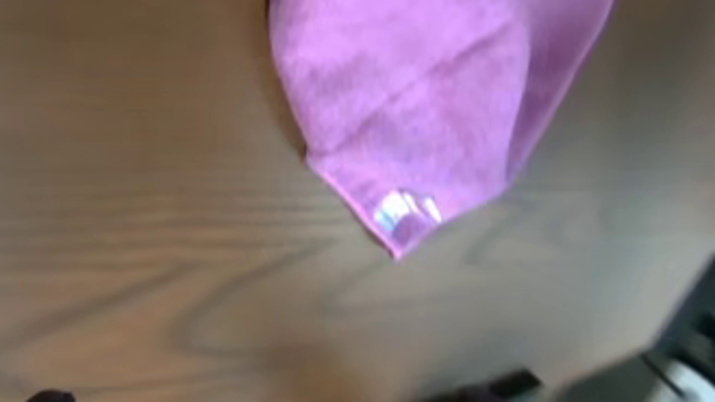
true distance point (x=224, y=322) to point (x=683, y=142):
0.475 m
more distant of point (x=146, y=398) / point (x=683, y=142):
point (x=683, y=142)
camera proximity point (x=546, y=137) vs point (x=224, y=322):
point (x=224, y=322)
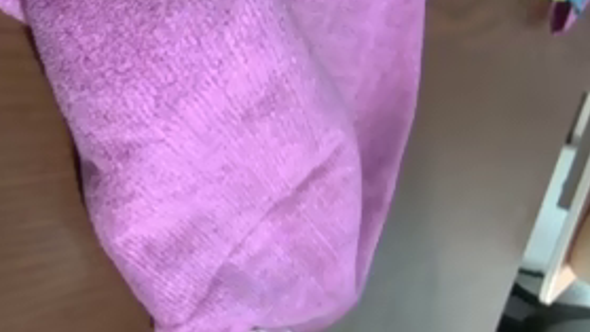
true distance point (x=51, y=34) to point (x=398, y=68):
0.228 m
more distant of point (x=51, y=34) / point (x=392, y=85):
point (x=392, y=85)
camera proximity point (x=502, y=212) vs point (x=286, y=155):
point (x=286, y=155)
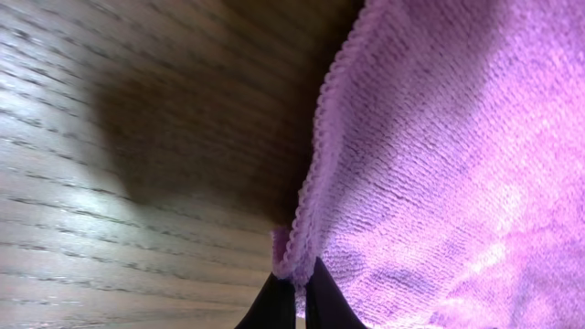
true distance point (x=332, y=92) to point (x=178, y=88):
0.038 m
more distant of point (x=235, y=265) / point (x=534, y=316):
point (x=534, y=316)
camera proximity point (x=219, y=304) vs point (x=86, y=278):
point (x=86, y=278)
